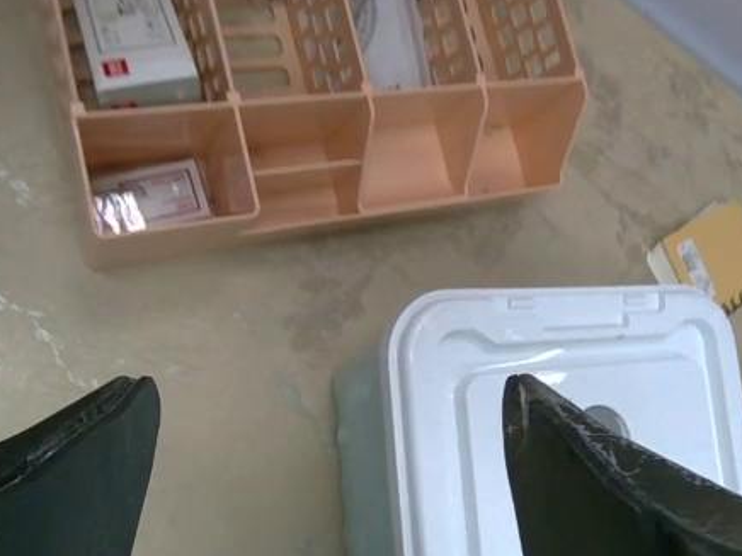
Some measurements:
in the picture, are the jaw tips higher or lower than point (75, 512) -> Higher.
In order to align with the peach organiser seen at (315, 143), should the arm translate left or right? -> Left.
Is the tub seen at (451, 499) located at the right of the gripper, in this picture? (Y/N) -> Y.
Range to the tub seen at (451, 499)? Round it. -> ~32 cm.
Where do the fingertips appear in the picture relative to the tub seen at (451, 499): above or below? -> Above.
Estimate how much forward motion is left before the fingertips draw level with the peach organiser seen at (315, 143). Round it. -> ~30 cm.
